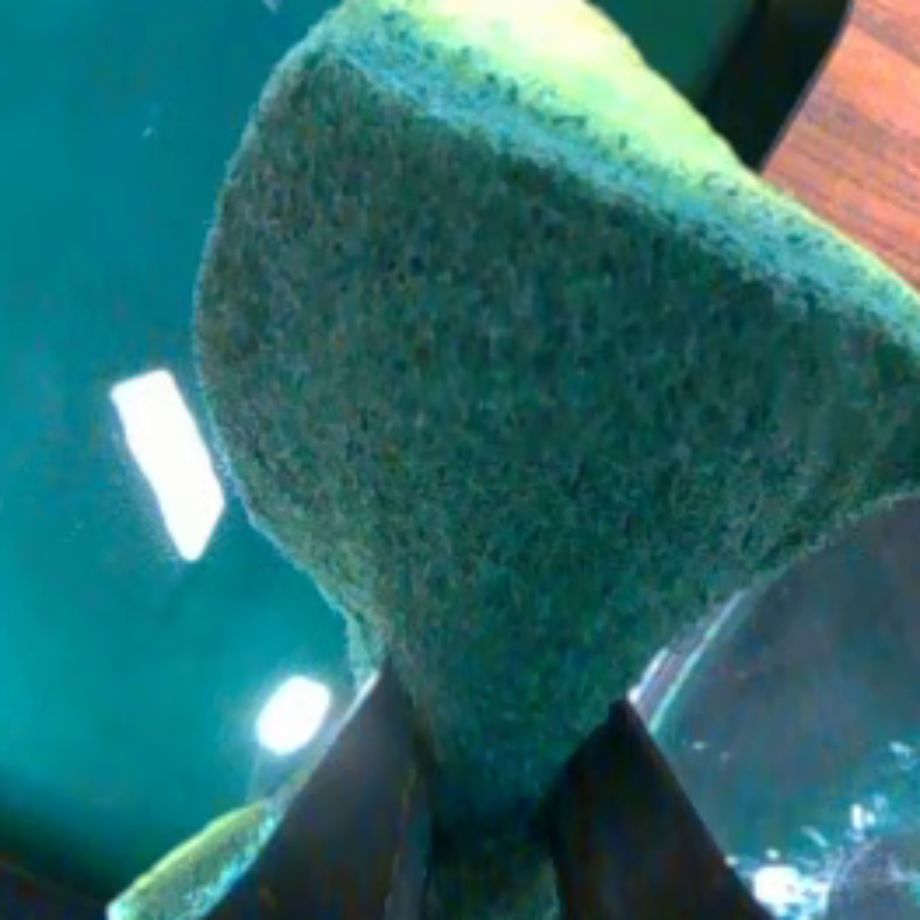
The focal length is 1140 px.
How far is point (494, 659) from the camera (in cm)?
7.9
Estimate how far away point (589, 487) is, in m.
0.08
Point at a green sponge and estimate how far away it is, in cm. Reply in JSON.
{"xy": [578, 383], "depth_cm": 7.5}
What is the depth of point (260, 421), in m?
0.09
